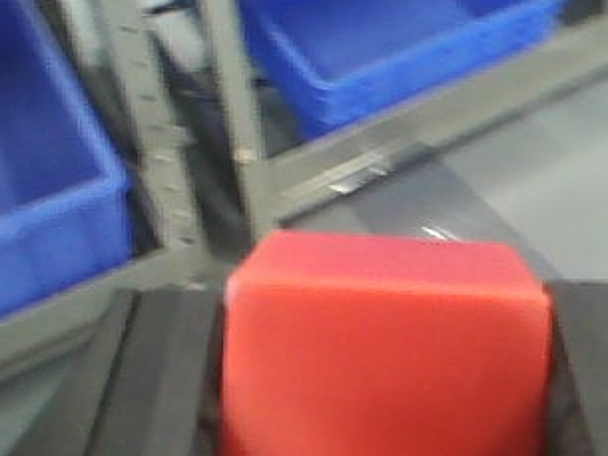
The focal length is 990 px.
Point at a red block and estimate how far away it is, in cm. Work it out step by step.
Pixel: (387, 363)
Edges: (224, 414), (541, 421)
Size in pixels = √((541 - 224)² + (421 - 414)²) = 317 px
Actual size ≈ 3.3 cm
Depth = focal length × actual size / size in pixels = 990 × 3.3 / 317 = 10.3 cm
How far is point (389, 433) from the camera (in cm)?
10.3
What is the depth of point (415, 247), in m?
0.113
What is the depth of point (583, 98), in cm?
164.1
